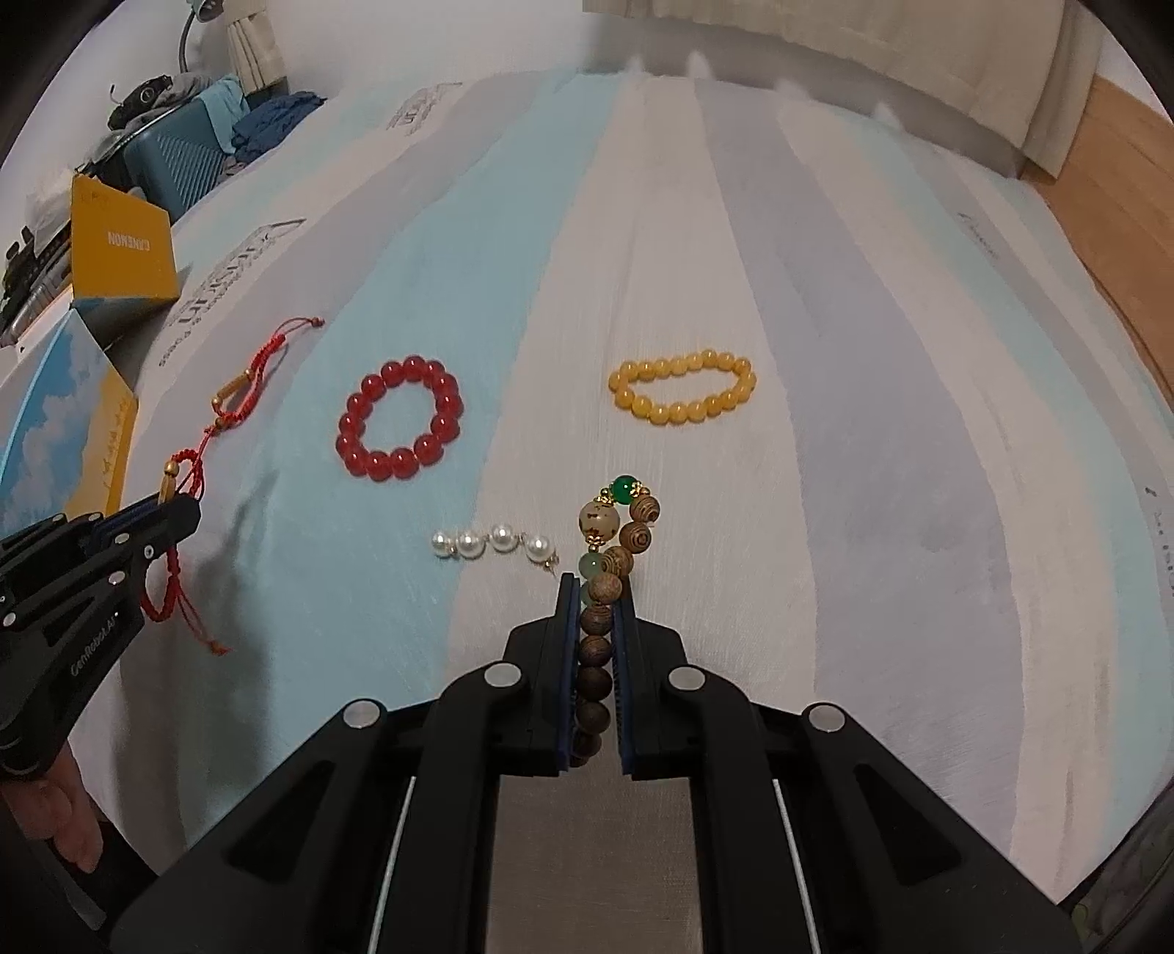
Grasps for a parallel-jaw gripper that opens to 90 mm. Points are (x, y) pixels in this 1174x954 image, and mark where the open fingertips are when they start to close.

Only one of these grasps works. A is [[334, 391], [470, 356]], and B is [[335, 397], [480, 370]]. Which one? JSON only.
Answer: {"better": "B", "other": "slips"}

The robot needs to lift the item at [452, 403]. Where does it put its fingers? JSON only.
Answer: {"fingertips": [[332, 417], [479, 406]]}

